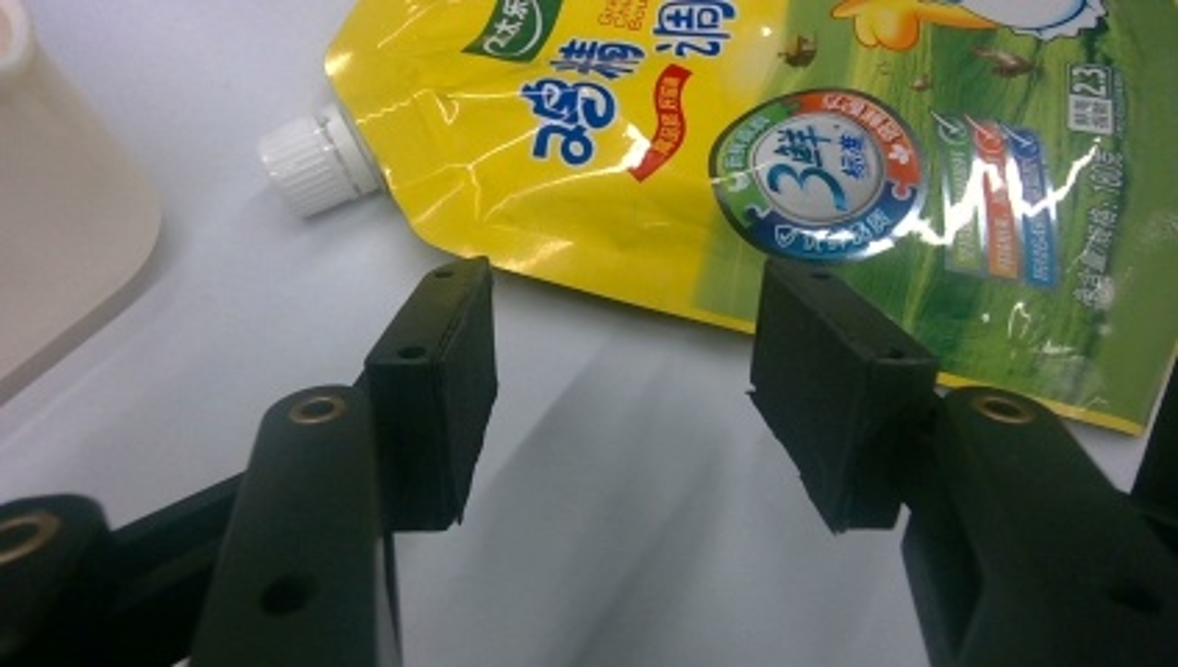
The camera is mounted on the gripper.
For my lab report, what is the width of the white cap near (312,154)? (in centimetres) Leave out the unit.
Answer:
2.0
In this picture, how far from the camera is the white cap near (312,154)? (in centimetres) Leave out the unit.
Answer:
13.1
